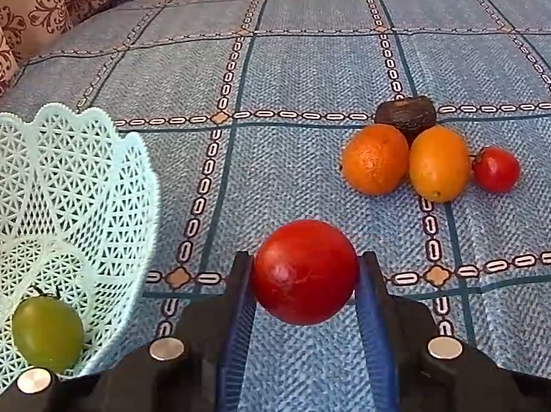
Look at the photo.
[request] From the camera's view, does putting your hand on the left side of the dark avocado and pushing move the dark avocado toward the small red tomato at (495, 170)?
[reply] yes
[request] When painting this scene from back to front, would the dark avocado be painted before the big red tomato at (305, 281)?
[reply] yes
[request] If the photo is trimmed a little at a time from the top, which of the big red tomato at (305, 281) or the dark avocado gets cut off first?
[reply] the dark avocado
[request] To make the small red tomato at (495, 170) bump the green tomato at (47, 331) by a sideways shove, should the shove go leftward or rightward, as the camera sees it?
[reply] leftward
[request] If the dark avocado were pushed sideways toward the image's middle, would it go left or right?
[reply] left
[request] If I tell someone to run a cable straight from the camera to one object, which needs less cable, the dark avocado or the big red tomato at (305, 281)?
[reply] the big red tomato
